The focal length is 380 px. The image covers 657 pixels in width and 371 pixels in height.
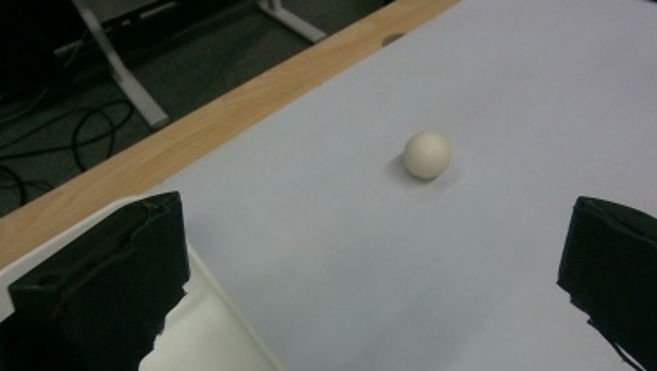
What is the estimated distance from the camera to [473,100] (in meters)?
0.398

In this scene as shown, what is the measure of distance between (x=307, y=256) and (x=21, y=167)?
5.078 feet

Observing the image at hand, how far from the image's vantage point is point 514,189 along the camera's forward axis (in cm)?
32.0

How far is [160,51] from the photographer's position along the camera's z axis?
5.890ft

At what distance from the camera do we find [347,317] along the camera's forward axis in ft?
0.868

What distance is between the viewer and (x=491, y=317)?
0.254 meters

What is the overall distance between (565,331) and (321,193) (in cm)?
20.9

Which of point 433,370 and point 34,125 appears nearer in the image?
point 433,370

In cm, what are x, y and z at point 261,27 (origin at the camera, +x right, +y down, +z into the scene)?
(-31.6, -75.7, 184.0)

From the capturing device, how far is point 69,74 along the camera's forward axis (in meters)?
1.734

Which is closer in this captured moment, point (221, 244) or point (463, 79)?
point (221, 244)

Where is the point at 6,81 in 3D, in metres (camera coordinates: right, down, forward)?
(-1.266, -0.409, 1.530)

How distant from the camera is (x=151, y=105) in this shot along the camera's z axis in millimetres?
1478

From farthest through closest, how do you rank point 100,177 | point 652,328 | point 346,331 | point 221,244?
point 100,177 → point 221,244 → point 346,331 → point 652,328

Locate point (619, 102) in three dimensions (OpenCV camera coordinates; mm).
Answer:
(294, -84, 375)

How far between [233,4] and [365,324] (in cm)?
210.3

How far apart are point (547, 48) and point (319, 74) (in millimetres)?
275

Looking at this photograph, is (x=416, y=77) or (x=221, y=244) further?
(x=416, y=77)

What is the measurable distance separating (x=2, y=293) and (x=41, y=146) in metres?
1.557

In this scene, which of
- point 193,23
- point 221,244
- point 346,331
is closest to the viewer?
point 346,331

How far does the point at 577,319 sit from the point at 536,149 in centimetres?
16.0

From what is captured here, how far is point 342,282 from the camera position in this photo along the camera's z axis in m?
0.282

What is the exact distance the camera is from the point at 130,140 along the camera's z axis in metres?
1.412
